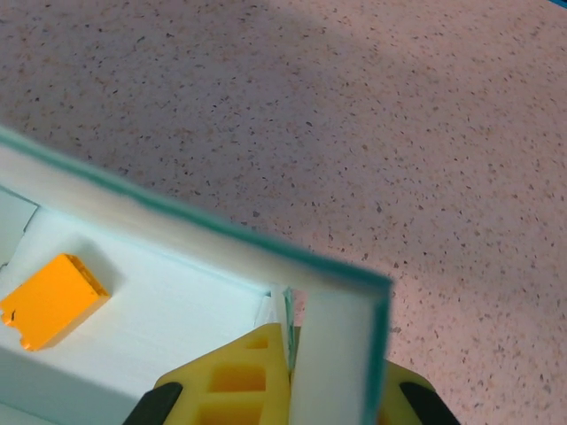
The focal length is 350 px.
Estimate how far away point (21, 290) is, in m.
0.173
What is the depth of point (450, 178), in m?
0.232
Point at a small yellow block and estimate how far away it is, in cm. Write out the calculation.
Pixel: (62, 294)
Edge pixels: (31, 277), (73, 329)
Size in the image = sqrt((73 - 31)^2 + (329 - 277)^2) = 67 px
Actual size: about 3.4 cm
Depth = focal length * actual size / size in the image = 350 * 3.4 / 67 = 17.8 cm
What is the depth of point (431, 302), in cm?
21.3
